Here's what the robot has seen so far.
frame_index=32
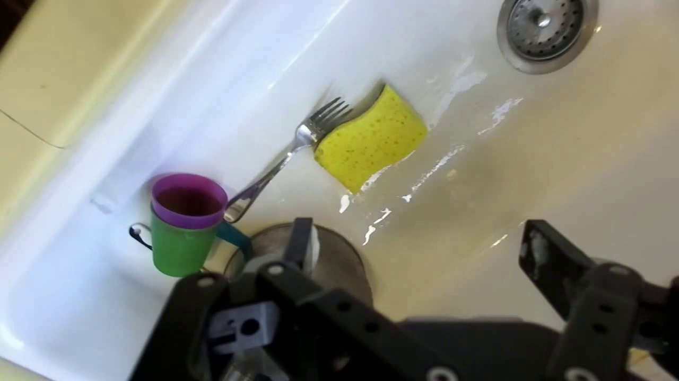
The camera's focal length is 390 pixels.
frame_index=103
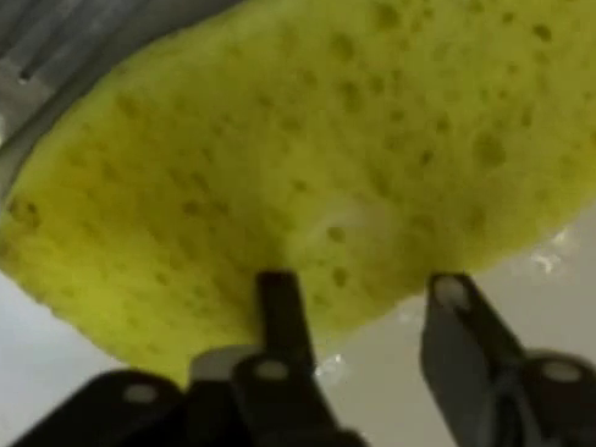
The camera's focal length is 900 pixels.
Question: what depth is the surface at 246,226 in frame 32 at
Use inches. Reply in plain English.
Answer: Around 19.2 inches.

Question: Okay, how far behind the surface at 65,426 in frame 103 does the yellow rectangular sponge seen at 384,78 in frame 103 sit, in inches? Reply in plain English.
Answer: Looks like 2.0 inches.

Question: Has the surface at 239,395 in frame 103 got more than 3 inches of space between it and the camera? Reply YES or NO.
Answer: YES

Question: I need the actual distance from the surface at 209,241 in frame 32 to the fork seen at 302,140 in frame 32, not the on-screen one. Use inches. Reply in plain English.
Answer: approx 6.1 inches

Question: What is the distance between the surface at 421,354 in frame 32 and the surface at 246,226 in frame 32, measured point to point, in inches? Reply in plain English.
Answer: Around 17.2 inches.

